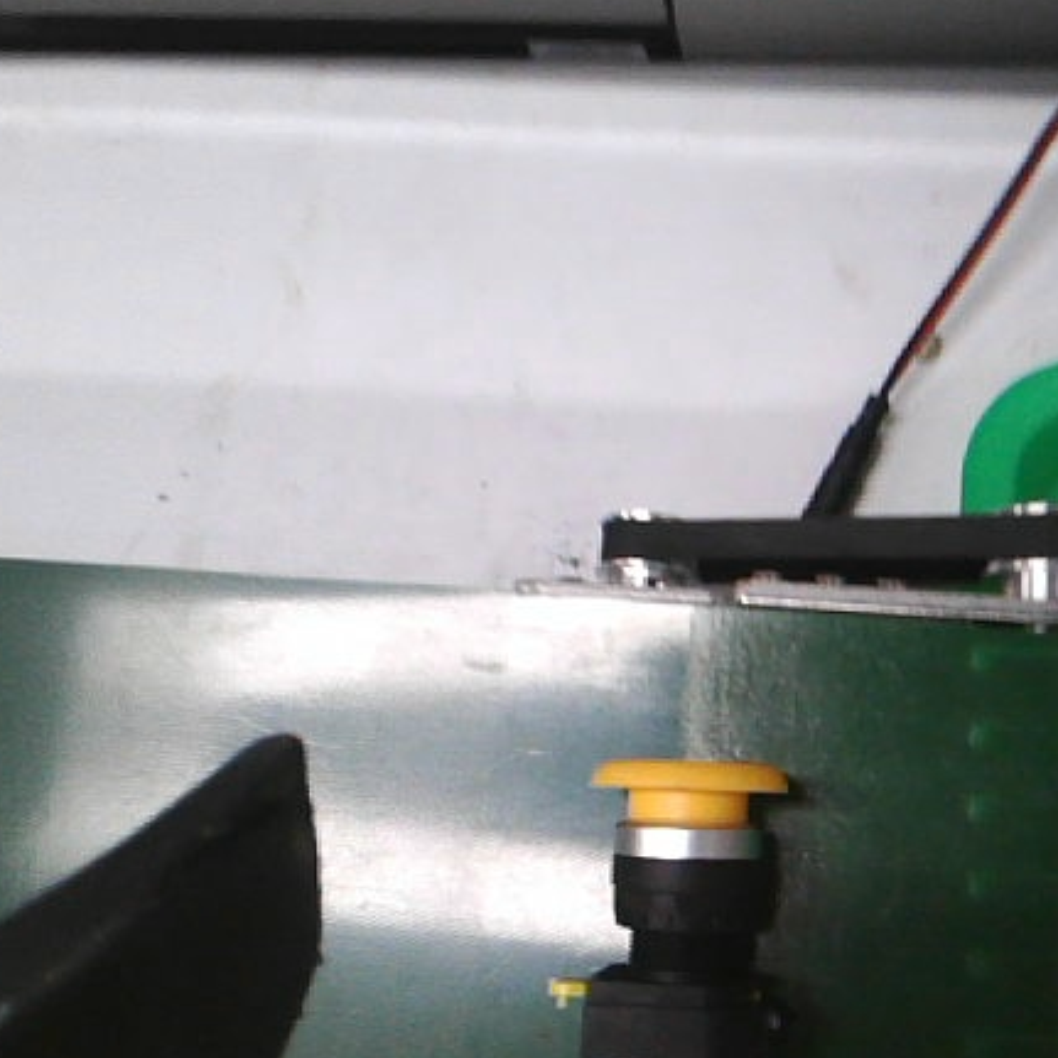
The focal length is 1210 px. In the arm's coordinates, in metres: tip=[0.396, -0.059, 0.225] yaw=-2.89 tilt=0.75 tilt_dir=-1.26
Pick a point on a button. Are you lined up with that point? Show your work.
Button: pixel (688, 911)
Spot straight below the gripper: (767, 901)
Gap right in the picture ≈ -0.014 m
Gap up in the picture ≈ -0.003 m
Picture right, in the arm's axes = (cos(yaw), sin(yaw)) = (cos(-2.89), sin(-2.89)) = (-0.969, -0.249)
Picture up, in the arm's axes = (-sin(yaw), cos(yaw)) = (0.249, -0.969)
Move = gap right * picture right + gap up * picture up = -0.014 * (-0.969, -0.249) + (-0.003) * (0.249, -0.969) = (0.013, 0.006) m
New position = tip + move = (0.396, -0.059) + (0.013, 0.006) = (0.409, -0.053) m
Length of the move = sqrt(0.013^2 + 0.006^2) = 0.014 m
Lined up (within 0.02 m)? 0.014 < 0.02, so yes
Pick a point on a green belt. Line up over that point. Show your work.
Green belt: pixel (418, 740)
Spot straight below the gripper: (767, 901)
Gap right in the picture ≈ -0.074 m
Gap up in the picture ≈ 0.034 m
Picture right, in the arm's axes = (cos(yaw), sin(yaw)) = (cos(-2.89), sin(-2.89)) = (-0.969, -0.249)
Picture up, in the arm's axes = (-sin(yaw), cos(yaw)) = (0.249, -0.969)
Move = gap right * picture right + gap up * picture up = -0.074 * (-0.969, -0.249) + 0.034 * (0.249, -0.969) = (0.080, -0.015) m
New position = tip + move = (0.396, -0.059) + (0.080, -0.015) = (0.476, -0.074) m
Length of the move = sqrt(0.080^2 + (-0.015)^2) = 0.081 m
Lined up before moving (within 0.02 m)? 0.081 >= 0.02, so no
